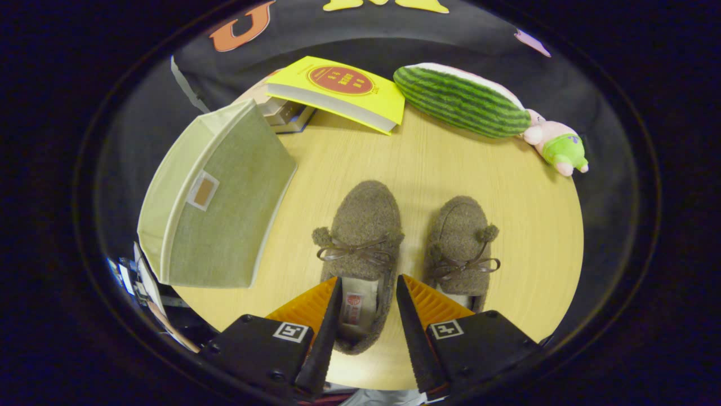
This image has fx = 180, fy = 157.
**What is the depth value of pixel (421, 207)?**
Approx. 25 cm

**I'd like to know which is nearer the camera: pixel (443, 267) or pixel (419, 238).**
Pixel (443, 267)

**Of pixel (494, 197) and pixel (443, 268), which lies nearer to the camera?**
Pixel (443, 268)

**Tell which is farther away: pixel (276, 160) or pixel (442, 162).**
Pixel (442, 162)

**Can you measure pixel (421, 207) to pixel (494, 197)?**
Approx. 14 cm

